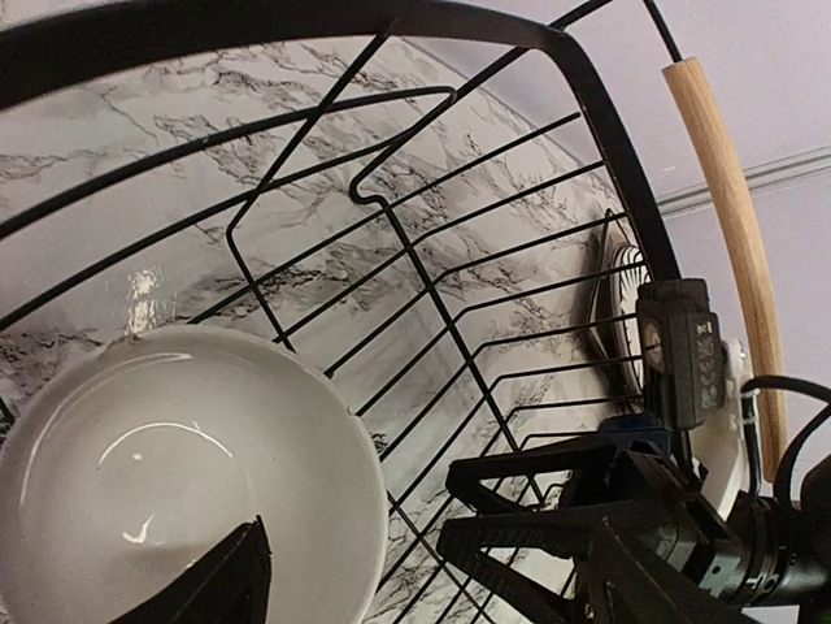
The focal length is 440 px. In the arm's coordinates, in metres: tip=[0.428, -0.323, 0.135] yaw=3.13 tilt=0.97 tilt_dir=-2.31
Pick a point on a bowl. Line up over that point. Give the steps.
Bowl: pixel (179, 434)
Where the gripper would land: (254, 490)
Gap right in the image ~ -0.032 m
Gap up in the image ~ 0.022 m
Image right, in the arm's axes = (cos(yaw), sin(yaw)) = (cos(3.13), sin(3.13)) = (-1.000, 0.012)
Image up, in the arm's axes = (-sin(yaw), cos(yaw)) = (-0.012, -1.000)
Move = gap right * image right + gap up * image up = -0.032 * (-1.000, 0.012) + 0.022 * (-0.012, -1.000) = (0.032, -0.022) m
Goal = tip + move = (0.428, -0.323) + (0.032, -0.022) = (0.460, -0.345) m
Length of the move = sqrt(0.032**2 + (-0.022)**2) = 0.039 m
Lined up before moving (within 0.02 m)? 0.039 >= 0.02, so no
